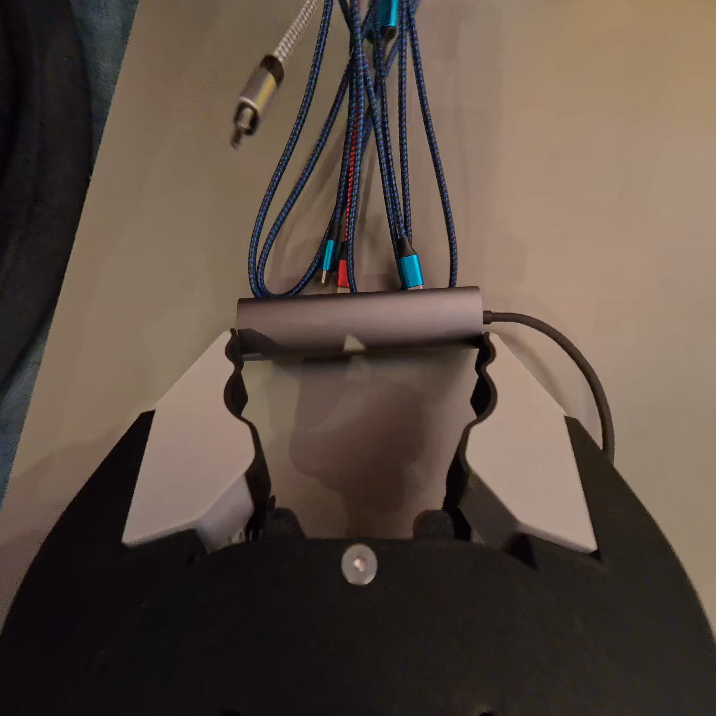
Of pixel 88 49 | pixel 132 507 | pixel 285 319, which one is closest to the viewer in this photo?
pixel 132 507

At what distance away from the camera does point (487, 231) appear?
0.16 metres

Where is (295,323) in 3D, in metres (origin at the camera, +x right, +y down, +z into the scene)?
(-0.028, -0.015, 0.132)

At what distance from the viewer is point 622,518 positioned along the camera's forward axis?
0.198ft

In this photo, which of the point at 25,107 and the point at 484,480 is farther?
the point at 25,107

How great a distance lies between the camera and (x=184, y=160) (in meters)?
0.17

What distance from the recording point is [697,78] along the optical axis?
0.17 meters

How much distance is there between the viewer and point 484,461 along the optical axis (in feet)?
0.23

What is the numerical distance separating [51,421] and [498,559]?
0.21 meters

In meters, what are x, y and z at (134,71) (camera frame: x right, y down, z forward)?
(-0.132, -0.169, 0.177)

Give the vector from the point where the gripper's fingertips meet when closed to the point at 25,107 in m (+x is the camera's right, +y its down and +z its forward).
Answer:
(-0.189, -0.127, 0.017)

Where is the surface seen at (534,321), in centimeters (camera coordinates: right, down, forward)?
(8.5, -1.7, 14.4)

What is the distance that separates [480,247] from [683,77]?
14.9cm

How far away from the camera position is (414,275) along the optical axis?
0.14 metres

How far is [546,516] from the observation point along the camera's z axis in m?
0.06

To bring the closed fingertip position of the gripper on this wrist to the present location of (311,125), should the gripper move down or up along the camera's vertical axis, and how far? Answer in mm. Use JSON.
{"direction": "up", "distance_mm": 117}

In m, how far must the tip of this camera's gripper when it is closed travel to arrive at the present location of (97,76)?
0.24

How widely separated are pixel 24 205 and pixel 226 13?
16.3cm

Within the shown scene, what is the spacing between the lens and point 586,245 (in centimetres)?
15.9

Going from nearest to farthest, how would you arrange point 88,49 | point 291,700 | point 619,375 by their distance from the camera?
point 291,700 < point 619,375 < point 88,49

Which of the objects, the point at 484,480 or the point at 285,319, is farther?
the point at 285,319

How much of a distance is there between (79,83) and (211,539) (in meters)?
0.28

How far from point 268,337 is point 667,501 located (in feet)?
0.67

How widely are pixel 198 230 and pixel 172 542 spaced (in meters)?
0.16

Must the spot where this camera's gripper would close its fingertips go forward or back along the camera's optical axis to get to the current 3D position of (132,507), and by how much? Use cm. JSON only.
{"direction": "back", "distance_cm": 9.1}

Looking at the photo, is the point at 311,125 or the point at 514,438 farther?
the point at 311,125

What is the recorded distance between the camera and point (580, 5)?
6.78 inches
